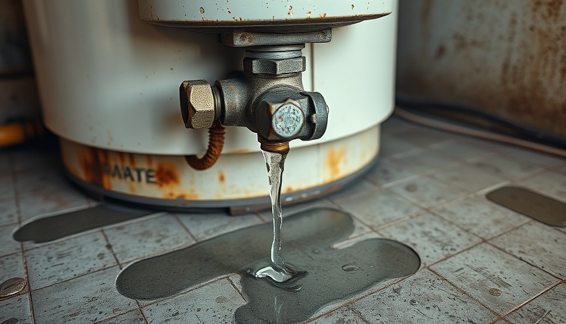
- If I'm looking through this camera, how far away is the hex nut located at column 275, row 66?
- about 43.7 centimeters
- Distance of the water stream from the lens?
- about 45.6 centimeters
- Tell me how far into the scene point column 108, row 212 sits, measured from the camera.
- about 54.2 centimeters
- Looking at this photo, what's the depth of point column 78, row 277?
- about 45.3 centimeters
- Can you estimate how far the hex nut located at column 275, row 66 is from the water stream located at column 275, row 196?
- about 8.6 centimeters
- From the camera, how far is point column 68, row 23?
- about 49.3 centimeters
- Quick one: depth of point column 218, row 99?
- about 44.9 centimeters
